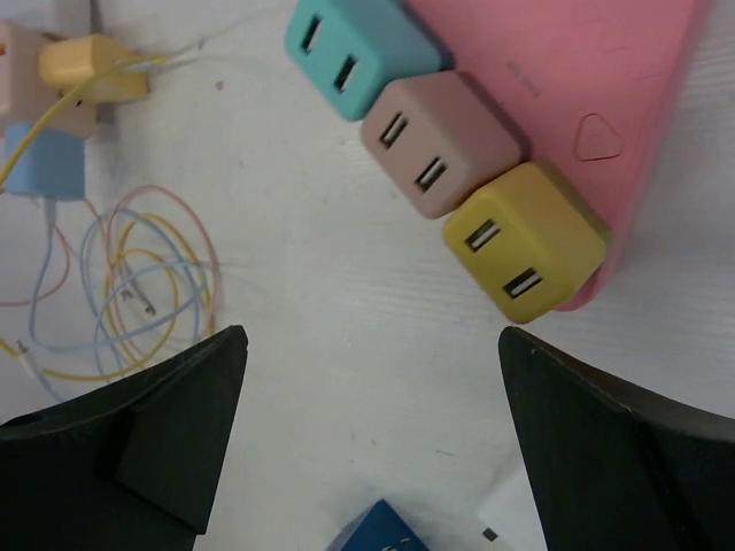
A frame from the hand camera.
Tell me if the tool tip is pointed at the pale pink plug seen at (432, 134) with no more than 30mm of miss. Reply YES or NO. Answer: NO
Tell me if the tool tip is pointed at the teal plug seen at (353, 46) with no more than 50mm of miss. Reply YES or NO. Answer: NO
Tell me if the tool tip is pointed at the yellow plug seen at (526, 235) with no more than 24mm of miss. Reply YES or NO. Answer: NO
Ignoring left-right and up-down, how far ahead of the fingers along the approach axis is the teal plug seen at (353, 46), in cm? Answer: 6cm
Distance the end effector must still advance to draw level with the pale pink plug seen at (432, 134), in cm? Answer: 3cm
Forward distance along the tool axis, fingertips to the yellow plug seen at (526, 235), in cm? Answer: 1cm
